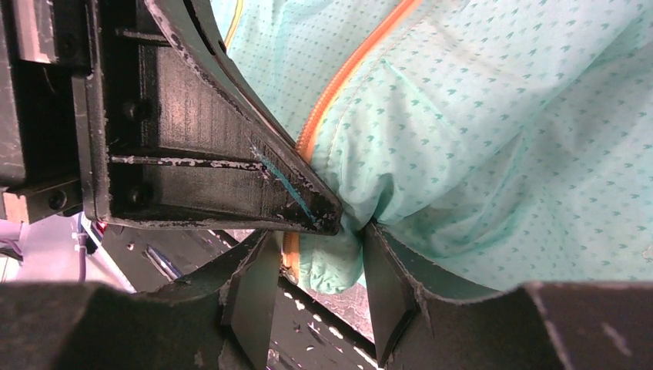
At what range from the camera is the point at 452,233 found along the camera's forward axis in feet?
0.555

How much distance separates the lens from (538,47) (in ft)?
0.378

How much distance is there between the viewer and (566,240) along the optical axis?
14.7 cm

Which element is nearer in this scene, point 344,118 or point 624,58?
point 344,118

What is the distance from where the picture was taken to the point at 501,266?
0.159m

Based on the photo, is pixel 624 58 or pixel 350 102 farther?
pixel 624 58

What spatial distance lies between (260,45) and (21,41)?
202 millimetres

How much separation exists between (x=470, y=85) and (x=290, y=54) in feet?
0.505

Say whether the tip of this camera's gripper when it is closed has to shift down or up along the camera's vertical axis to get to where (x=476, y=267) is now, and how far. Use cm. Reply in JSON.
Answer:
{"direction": "down", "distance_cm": 2.4}

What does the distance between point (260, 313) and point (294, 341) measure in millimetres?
161

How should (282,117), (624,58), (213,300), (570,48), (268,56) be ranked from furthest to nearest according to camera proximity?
(268,56) > (282,117) > (624,58) > (570,48) > (213,300)

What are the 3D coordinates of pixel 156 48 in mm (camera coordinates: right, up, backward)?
(-55, 45, -108)

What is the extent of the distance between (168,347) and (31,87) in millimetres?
93

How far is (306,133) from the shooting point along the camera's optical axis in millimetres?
125

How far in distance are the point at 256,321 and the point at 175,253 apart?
0.279 metres

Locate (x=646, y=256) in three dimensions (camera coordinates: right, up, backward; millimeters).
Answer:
(127, -28, -131)

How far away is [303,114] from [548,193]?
146mm

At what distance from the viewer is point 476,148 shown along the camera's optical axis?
11.7 centimetres

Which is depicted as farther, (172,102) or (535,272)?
(535,272)

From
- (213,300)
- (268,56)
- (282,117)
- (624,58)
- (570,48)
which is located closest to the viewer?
(213,300)

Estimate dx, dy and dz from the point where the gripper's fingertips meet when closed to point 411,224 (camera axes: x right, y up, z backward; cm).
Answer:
(4.7, -0.4, -2.7)

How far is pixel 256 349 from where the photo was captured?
8.8 cm

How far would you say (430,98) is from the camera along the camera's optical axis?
4.60 inches

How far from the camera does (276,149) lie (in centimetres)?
11.6

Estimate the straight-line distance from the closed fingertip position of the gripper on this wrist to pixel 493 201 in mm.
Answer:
85

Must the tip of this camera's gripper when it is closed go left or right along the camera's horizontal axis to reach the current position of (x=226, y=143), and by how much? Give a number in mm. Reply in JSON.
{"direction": "left", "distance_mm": 33}

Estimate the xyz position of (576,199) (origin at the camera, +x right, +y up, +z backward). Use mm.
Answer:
(113, -6, -148)
